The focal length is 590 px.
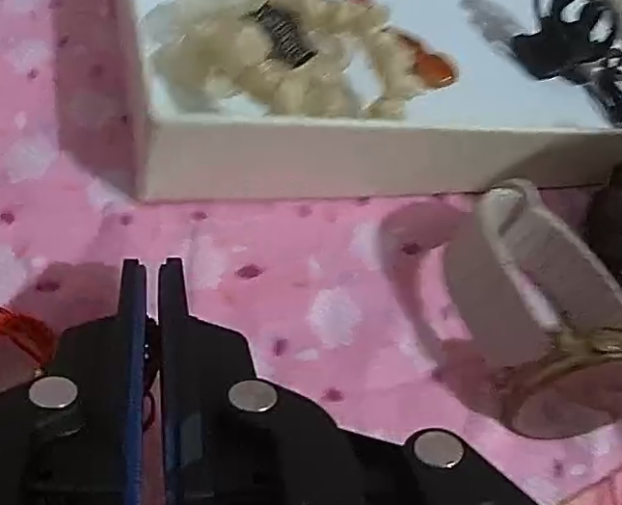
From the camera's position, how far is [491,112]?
0.768 ft

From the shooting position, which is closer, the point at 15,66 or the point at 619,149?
the point at 15,66

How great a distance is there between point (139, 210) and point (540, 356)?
11.1 cm

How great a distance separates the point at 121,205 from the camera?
15.3 centimetres

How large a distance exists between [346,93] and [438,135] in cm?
4.0

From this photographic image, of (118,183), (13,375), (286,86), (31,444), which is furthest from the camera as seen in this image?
(286,86)

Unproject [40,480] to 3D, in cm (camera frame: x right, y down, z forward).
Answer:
(-3.2, 3.0, 6.6)

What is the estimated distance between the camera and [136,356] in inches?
3.57

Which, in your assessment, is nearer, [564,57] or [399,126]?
[399,126]

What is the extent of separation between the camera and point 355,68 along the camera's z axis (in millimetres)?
199

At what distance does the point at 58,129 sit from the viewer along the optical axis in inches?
6.23

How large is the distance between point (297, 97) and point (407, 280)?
0.219 ft

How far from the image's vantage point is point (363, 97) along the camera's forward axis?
19.4cm

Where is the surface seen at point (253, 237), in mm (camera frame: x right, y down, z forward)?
(-16, -4, 163)

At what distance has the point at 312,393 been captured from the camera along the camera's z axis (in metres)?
0.14

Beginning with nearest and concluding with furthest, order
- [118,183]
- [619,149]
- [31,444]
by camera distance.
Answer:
[31,444] → [118,183] → [619,149]

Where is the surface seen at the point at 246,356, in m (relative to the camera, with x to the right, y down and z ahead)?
(-0.010, 0.017, 0.097)

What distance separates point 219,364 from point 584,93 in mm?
257

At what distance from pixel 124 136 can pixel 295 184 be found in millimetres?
52

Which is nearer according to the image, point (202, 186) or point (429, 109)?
point (202, 186)

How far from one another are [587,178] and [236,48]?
5.86 inches

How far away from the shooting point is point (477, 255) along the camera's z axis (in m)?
0.16

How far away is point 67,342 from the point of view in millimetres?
91
